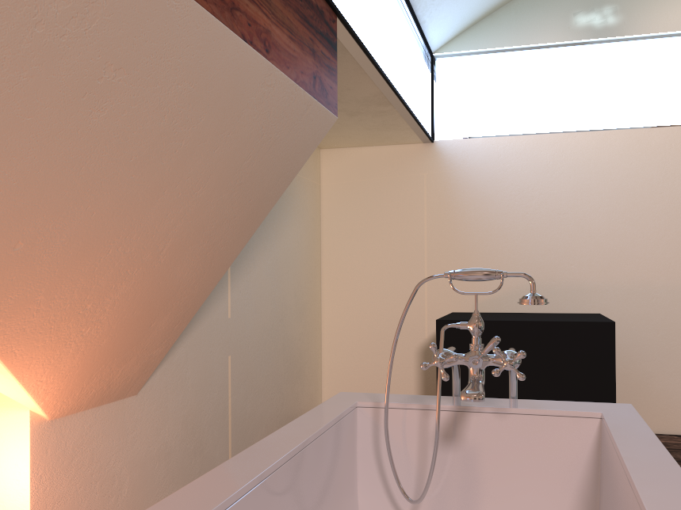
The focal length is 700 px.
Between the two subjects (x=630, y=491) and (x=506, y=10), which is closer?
(x=630, y=491)

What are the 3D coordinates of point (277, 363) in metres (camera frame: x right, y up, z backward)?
(-0.37, -0.64, -4.11)

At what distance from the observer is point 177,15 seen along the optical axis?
55.7 inches

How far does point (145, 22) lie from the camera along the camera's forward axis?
1351mm

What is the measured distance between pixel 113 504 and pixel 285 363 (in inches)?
72.2

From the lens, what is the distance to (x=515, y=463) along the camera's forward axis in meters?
1.78

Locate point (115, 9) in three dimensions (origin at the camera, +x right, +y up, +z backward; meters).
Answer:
(-0.40, 0.44, -1.26)

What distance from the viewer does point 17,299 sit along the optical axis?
1.59 meters

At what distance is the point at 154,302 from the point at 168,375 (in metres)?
0.76

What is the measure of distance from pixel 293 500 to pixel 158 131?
2.85 ft

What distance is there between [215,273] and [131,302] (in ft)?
1.46

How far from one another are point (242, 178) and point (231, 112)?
344 millimetres

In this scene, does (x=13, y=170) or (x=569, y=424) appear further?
(x=569, y=424)

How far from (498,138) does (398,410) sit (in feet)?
10.5

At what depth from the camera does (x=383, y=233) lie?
4.88 meters

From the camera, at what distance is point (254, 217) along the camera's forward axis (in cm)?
242

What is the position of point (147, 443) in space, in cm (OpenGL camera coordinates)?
(-75, -73, -271)

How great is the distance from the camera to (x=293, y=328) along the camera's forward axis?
4396mm

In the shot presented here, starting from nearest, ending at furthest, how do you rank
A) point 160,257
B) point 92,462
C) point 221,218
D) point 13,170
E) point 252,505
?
point 252,505 < point 13,170 < point 160,257 < point 221,218 < point 92,462

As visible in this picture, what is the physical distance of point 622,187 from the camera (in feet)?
14.7

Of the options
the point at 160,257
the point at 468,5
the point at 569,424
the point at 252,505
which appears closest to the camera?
the point at 252,505

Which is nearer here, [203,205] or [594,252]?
[203,205]

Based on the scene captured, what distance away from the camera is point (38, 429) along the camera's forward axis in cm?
211
